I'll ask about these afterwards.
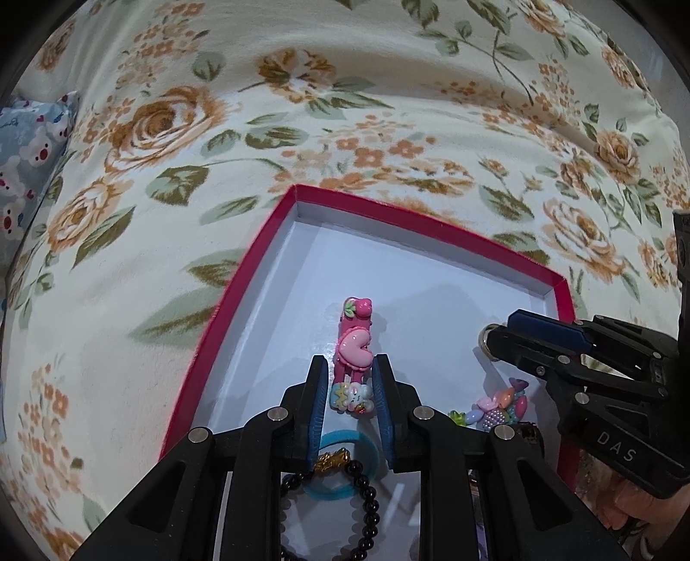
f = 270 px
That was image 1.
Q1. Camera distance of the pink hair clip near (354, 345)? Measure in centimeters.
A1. roughly 12.7 cm

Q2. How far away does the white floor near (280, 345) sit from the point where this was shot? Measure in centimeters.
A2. roughly 13.6 cm

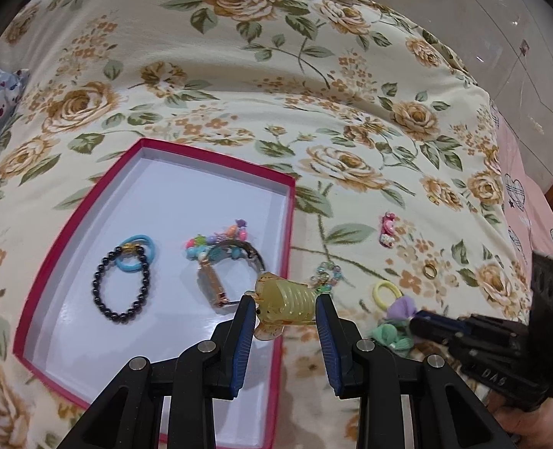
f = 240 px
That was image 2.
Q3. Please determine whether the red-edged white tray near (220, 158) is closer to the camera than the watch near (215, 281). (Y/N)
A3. N

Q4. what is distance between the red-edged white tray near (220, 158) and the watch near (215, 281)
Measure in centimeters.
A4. roughly 16.5 cm

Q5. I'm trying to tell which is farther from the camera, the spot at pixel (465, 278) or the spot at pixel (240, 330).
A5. the spot at pixel (465, 278)

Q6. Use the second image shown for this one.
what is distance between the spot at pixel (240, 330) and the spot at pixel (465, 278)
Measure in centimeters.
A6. roughly 37.5 cm

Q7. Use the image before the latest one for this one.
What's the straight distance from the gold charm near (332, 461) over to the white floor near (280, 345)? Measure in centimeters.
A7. roughly 6.5 cm

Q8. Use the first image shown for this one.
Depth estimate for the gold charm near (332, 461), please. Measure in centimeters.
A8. roughly 10.5 cm

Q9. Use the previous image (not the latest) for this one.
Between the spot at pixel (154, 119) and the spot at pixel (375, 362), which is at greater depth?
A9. the spot at pixel (154, 119)

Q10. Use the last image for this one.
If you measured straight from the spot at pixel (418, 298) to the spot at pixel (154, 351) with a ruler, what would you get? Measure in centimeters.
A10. roughly 28.3 cm

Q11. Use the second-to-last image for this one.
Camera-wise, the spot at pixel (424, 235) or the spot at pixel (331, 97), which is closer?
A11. the spot at pixel (424, 235)

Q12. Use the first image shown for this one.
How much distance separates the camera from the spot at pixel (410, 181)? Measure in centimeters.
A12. roughly 22.4 cm

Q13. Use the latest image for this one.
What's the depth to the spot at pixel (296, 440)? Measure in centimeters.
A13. roughly 12.0 cm

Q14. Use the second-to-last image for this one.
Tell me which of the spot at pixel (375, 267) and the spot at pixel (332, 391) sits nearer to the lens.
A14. the spot at pixel (332, 391)

